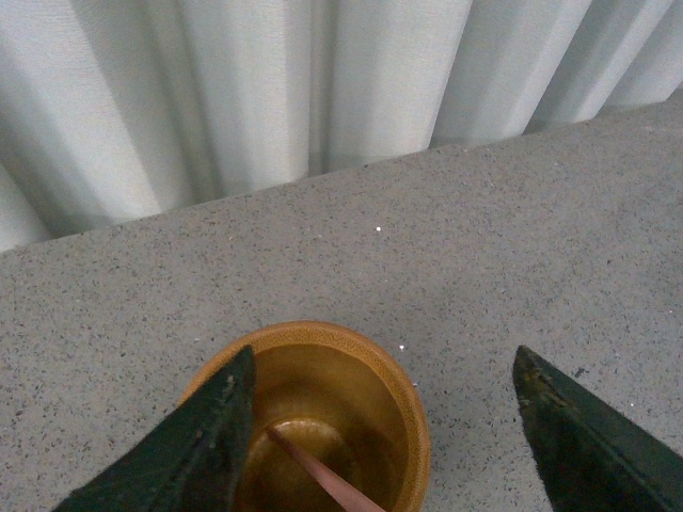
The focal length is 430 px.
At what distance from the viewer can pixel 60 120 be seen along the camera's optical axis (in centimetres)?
27.1

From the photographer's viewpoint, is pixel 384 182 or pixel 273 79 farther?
pixel 384 182

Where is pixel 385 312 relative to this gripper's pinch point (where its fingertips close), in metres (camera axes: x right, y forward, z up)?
(0.023, 0.204, -0.014)

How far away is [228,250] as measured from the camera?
0.32 metres

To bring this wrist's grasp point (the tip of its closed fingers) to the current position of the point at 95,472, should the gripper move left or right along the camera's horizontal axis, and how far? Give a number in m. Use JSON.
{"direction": "left", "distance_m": 0.144}

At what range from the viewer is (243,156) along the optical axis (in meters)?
0.36

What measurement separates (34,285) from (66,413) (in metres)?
0.10

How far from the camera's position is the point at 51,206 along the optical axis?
0.33 meters

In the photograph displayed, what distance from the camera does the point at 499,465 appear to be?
0.25 m

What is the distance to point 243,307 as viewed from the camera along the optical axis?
29.7 centimetres

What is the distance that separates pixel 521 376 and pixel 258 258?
0.25 metres

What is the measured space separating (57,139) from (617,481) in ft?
1.13

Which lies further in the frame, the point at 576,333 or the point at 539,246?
the point at 539,246

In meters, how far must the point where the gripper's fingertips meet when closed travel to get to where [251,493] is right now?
0.17

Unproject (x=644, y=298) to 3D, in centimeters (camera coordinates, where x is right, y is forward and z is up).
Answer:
(23.8, 33.2, -2.9)

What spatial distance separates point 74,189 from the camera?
0.33 metres

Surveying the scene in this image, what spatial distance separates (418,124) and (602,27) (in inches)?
7.94

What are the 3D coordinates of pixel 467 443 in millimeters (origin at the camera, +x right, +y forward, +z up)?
(77, 257, -111)

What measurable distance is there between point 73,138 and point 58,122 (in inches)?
0.50

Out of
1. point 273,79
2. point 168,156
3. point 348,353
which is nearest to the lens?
point 348,353

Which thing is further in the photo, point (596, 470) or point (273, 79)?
point (273, 79)

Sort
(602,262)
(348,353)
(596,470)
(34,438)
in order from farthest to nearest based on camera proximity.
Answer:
(602,262), (34,438), (348,353), (596,470)

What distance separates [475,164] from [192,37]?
0.868ft

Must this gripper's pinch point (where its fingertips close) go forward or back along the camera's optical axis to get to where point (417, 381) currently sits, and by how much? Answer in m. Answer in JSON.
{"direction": "forward", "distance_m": 0.176}

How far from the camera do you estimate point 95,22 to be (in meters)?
0.23

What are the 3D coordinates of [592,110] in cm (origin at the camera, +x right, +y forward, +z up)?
(27.5, 46.1, 16.6)

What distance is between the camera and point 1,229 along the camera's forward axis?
304 mm
